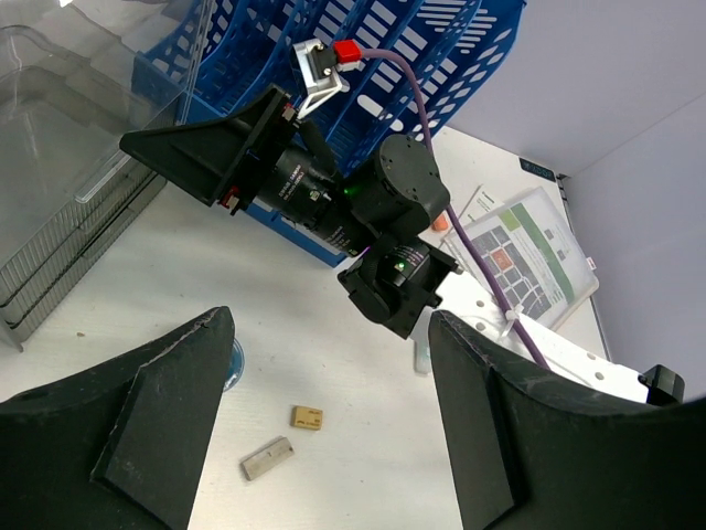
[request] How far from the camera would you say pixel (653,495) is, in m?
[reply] 0.045 m
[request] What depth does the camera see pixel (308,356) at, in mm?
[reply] 534 mm
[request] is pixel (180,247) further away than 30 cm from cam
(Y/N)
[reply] Y
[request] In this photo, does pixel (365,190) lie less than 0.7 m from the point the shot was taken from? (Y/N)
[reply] Y
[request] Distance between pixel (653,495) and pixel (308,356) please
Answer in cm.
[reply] 50.2 cm
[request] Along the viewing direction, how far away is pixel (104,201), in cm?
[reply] 37.9 cm
